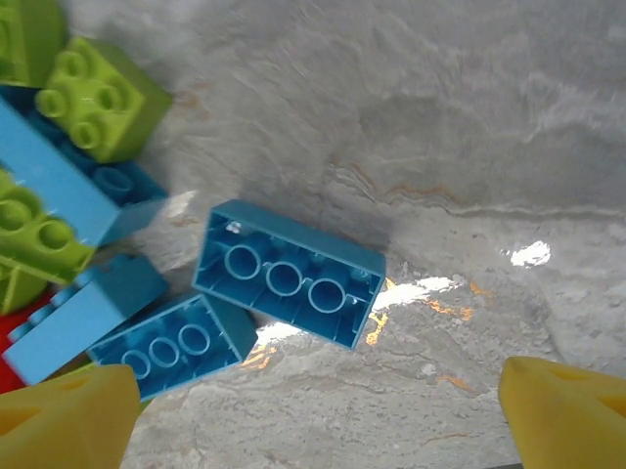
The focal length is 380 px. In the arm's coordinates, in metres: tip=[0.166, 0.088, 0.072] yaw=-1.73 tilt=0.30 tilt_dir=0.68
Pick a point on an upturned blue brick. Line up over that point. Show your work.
Upturned blue brick: at (290, 284)
Spot straight below the gripper: (345, 306)
Error right in the image ≈ -0.020 m
Error up in the image ≈ 0.007 m
Image right, in the arm's axes = (cos(yaw), sin(yaw)) = (cos(-1.73), sin(-1.73)) = (-0.159, -0.987)
Image up, in the arm's axes = (-sin(yaw), cos(yaw)) = (0.987, -0.159)
Move = error right * image right + error up * image up = -0.020 * (-0.159, -0.987) + 0.007 * (0.987, -0.159) = (0.010, 0.019) m
New position = tip + move = (0.166, 0.088) + (0.010, 0.019) = (0.176, 0.107) m
Distance to move = sqrt(0.010^2 + 0.019^2) = 0.021 m
Lined up to begin with (within 0.02 m)? 0.021 >= 0.02, so no
